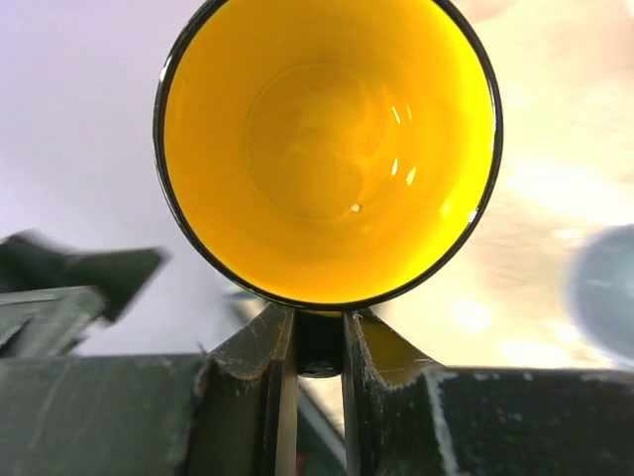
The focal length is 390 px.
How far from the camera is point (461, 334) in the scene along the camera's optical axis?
40.7 cm

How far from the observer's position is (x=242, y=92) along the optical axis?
12.0cm

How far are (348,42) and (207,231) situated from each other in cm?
7.0

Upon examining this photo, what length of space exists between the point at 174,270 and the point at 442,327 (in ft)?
1.58

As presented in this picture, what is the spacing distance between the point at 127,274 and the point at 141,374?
0.28 metres

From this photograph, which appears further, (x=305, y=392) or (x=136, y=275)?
(x=305, y=392)

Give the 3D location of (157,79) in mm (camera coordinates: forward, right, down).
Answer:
(551, -239, -234)

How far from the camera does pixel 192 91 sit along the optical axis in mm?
100

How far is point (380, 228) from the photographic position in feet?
0.41

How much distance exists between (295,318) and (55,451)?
0.08 meters

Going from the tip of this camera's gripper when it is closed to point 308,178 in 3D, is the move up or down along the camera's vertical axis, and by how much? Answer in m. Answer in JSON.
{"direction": "up", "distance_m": 0.040}

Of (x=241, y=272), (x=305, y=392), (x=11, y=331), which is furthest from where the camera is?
(x=305, y=392)

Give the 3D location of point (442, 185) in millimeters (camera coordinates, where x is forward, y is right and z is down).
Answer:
(115, 35, -17)

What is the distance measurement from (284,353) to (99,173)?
0.59m

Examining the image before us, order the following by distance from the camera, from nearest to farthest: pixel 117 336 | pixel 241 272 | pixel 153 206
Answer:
pixel 241 272 → pixel 153 206 → pixel 117 336

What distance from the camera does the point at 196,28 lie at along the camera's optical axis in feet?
0.30

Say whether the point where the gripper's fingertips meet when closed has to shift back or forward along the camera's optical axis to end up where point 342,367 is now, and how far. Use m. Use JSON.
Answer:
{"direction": "back", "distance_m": 0.032}

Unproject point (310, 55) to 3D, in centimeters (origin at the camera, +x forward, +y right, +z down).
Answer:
(12.2, -0.5, -6.0)

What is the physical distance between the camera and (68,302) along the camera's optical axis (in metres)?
0.19

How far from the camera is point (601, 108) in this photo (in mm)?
328

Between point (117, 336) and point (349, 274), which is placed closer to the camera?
point (349, 274)

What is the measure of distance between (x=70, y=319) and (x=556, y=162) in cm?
38.8

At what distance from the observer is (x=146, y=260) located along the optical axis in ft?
0.94

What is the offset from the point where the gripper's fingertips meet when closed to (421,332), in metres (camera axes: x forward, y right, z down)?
(0.294, 0.111, 0.083)

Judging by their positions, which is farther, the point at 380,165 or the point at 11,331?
the point at 11,331

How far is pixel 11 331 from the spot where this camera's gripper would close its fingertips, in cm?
15.9

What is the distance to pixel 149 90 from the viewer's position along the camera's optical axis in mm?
551
